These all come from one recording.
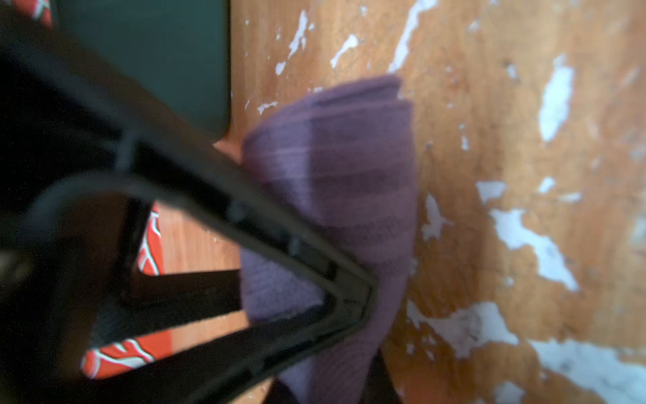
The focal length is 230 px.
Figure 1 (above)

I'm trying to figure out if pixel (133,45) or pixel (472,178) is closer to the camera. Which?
pixel (472,178)
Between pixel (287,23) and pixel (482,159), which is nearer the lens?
pixel (482,159)
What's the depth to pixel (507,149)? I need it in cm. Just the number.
6.0
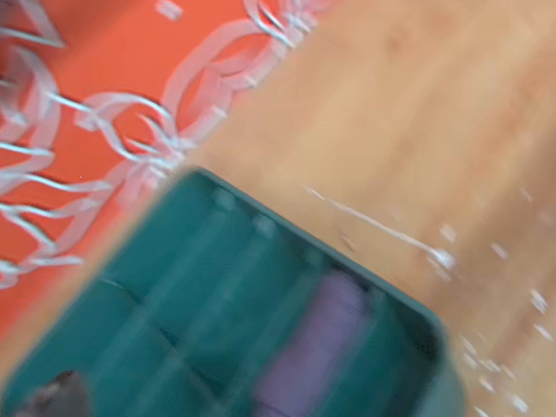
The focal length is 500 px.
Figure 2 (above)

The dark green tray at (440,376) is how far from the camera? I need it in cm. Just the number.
28.3
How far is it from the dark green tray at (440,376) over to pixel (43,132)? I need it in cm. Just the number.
49.4
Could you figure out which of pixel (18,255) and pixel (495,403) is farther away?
pixel (18,255)
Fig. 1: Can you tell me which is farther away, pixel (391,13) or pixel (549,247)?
pixel (391,13)
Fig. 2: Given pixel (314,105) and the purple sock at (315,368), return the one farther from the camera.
pixel (314,105)
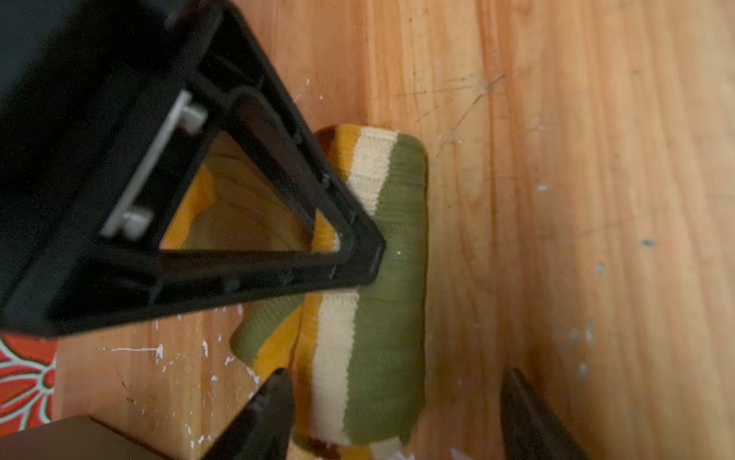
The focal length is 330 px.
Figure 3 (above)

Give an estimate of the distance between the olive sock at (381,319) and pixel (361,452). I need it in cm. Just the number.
3.5
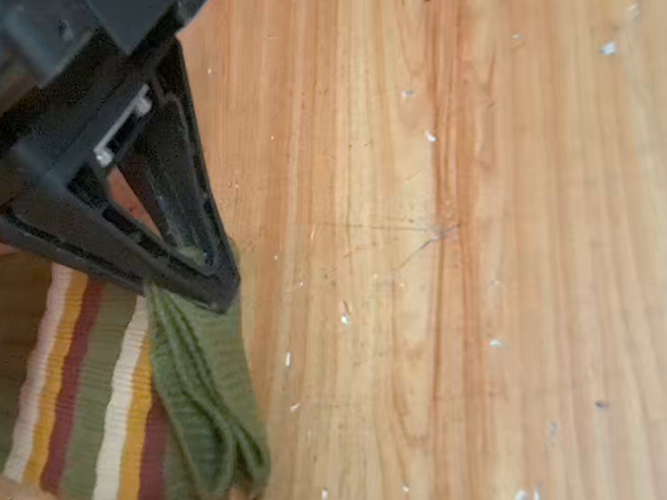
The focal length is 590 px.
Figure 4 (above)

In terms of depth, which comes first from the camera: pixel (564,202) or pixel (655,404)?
pixel (655,404)
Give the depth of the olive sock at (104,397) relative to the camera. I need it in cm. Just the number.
20.5
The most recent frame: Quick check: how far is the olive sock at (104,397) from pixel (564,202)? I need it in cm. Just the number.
16.1
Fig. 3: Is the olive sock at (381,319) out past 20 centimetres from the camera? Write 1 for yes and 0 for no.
0
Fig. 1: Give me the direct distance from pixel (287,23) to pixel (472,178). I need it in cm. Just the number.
11.5
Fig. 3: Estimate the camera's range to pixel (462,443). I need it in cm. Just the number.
11.7
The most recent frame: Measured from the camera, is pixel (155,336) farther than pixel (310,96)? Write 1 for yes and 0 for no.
0
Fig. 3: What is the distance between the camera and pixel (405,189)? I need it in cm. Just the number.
11.3
